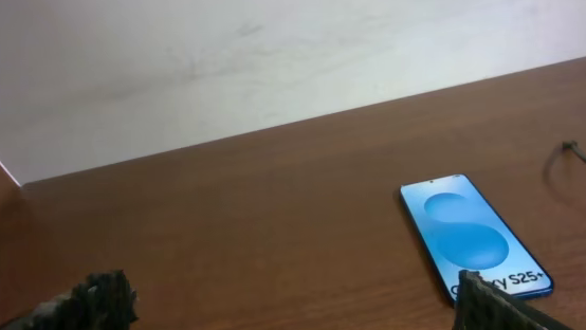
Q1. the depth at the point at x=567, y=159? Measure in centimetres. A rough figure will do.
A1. The point at x=567, y=159 sits about 37 cm away.

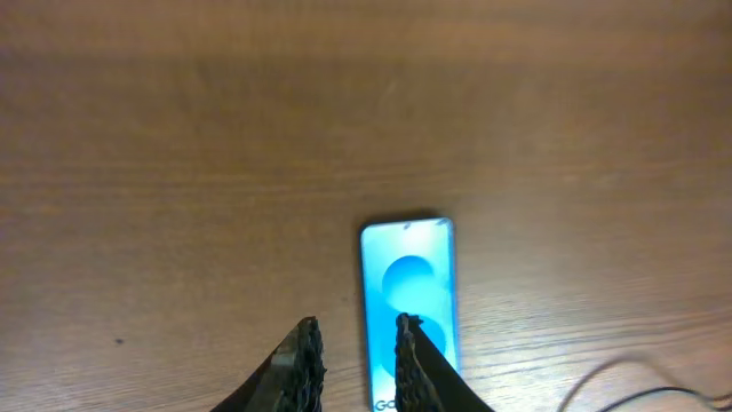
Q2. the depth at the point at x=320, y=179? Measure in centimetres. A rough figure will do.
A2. The point at x=320, y=179 sits about 28 cm away.

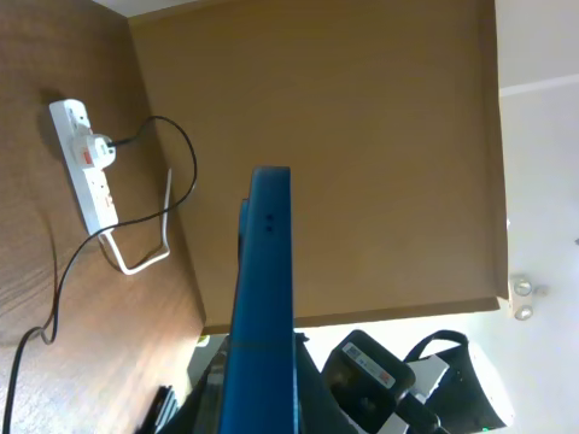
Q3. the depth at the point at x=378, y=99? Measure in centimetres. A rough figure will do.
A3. The point at x=378, y=99 sits about 90 cm away.

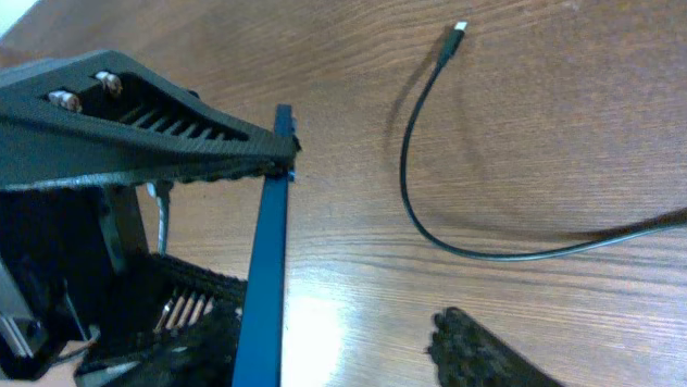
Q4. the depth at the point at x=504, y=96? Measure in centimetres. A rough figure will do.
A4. The point at x=504, y=96 sits about 23 cm away.

